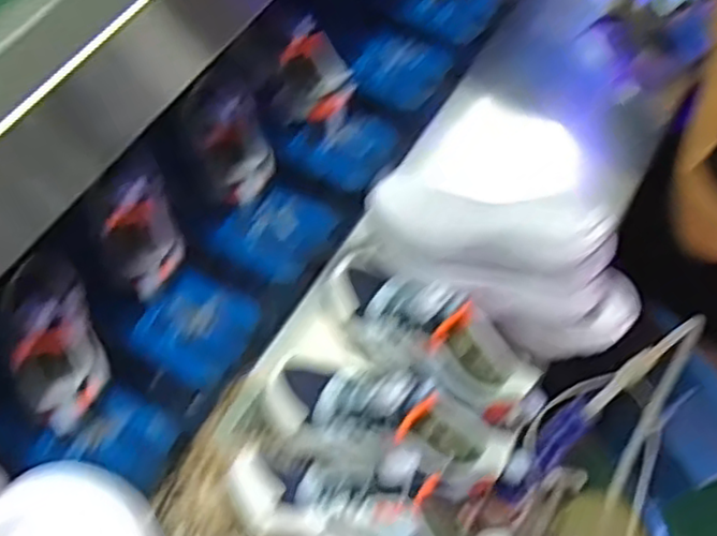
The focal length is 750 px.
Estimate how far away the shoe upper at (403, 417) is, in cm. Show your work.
Edges: (269, 379), (514, 444)
Real span ~ 20.8 cm
Span in the image = sqrt((514 - 269)**2 + (444 - 379)**2) = 253 px
Distance from the camera = focal length * real span / span in the image = 750 * 20.8 / 253 = 61.7 cm
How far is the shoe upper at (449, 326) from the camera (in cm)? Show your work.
Edges: (329, 280), (544, 396)
Real span ~ 21.4 cm
Span in the image = sqrt((544 - 329)**2 + (396 - 280)**2) = 244 px
Distance from the camera = focal length * real span / span in the image = 750 * 21.4 / 244 = 65.8 cm
